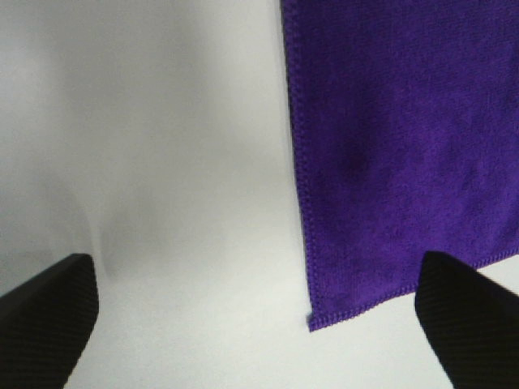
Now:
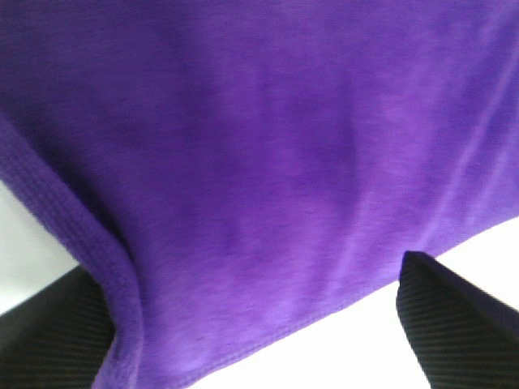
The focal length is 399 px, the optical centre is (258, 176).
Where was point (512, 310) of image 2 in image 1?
on the gripper
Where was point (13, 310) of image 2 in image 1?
on the gripper
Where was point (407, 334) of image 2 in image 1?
on the gripper
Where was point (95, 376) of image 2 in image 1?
on the gripper
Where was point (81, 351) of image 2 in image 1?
on the gripper
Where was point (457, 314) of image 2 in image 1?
on the gripper
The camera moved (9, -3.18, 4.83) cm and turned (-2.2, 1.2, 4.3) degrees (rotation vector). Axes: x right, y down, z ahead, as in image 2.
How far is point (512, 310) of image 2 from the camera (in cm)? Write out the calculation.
Match in image 1: it moves with the camera, so can't triangulate
Estimated depth ≈ 8.6 cm
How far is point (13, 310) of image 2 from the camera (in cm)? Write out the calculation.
Match in image 1: it moves with the camera, so can't triangulate
Estimated depth ≈ 8.5 cm
